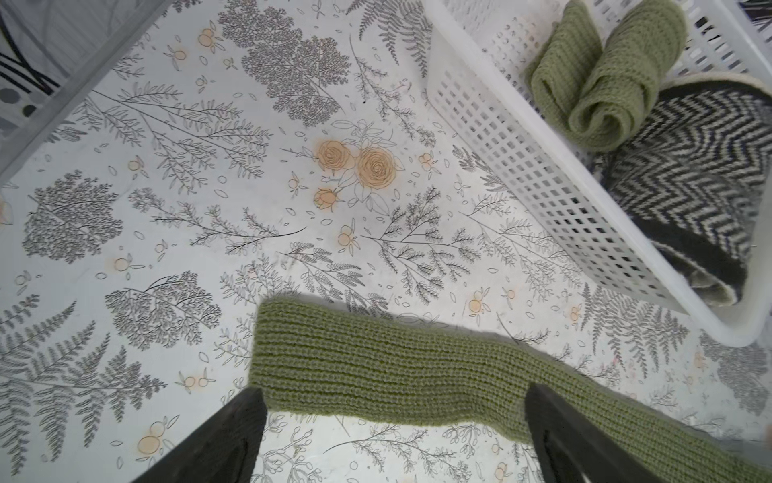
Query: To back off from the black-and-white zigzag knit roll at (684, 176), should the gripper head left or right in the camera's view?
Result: Left
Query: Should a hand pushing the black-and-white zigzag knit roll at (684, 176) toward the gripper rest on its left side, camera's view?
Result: No
